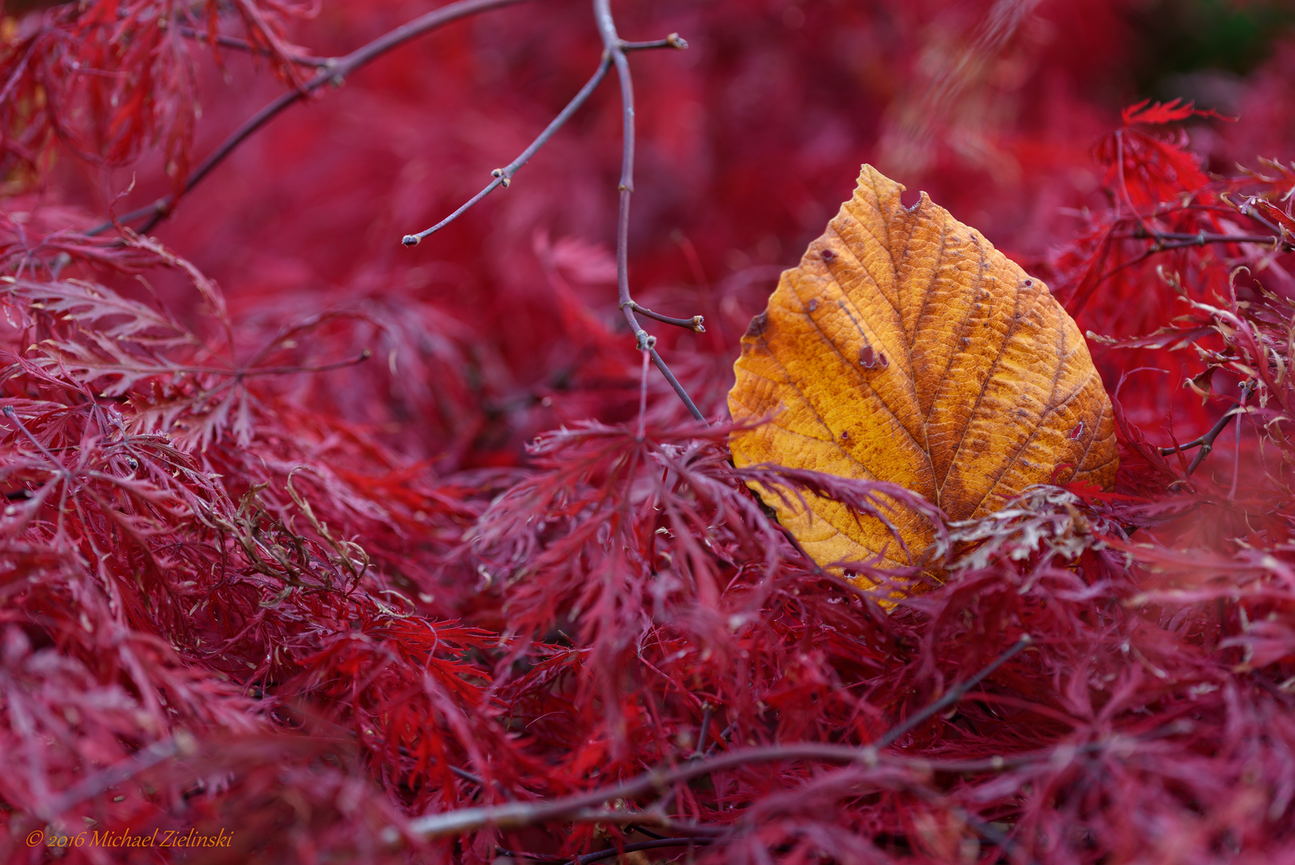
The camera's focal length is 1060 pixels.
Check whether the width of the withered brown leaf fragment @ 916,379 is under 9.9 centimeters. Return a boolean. True
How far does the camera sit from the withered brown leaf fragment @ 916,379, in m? 0.218 meters.
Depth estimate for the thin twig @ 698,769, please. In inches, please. 6.7 inches.
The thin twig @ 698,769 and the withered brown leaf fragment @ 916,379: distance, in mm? 94 millimeters.
